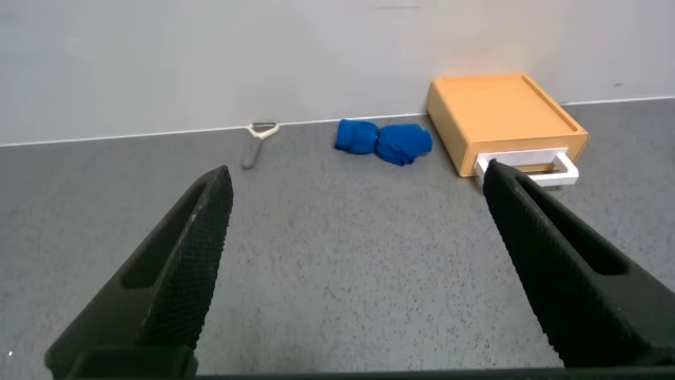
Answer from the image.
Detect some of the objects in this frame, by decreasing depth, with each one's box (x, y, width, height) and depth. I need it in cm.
1. gray vegetable peeler: [240, 122, 39, 48]; 64.3 cm
2. blue cloth: [334, 119, 44, 35]; 61.1 cm
3. blue cloth: [375, 124, 57, 42]; 59.8 cm
4. orange box: [427, 74, 162, 102]; 58.9 cm

